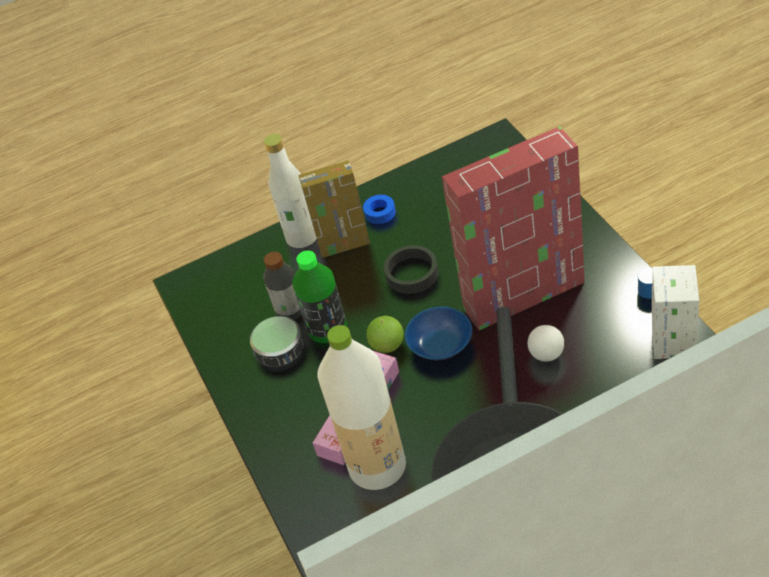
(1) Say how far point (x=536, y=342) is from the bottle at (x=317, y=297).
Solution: 0.35 m
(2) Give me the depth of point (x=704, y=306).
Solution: 2.65 m
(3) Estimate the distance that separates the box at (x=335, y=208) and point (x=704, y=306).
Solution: 1.06 m
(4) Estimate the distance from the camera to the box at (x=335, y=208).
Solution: 2.00 m
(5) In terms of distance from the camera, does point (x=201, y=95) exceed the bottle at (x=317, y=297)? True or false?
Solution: True
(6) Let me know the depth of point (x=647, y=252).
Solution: 2.78 m
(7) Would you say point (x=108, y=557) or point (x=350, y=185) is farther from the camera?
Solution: Point (x=108, y=557)
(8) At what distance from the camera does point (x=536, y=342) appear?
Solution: 1.80 m
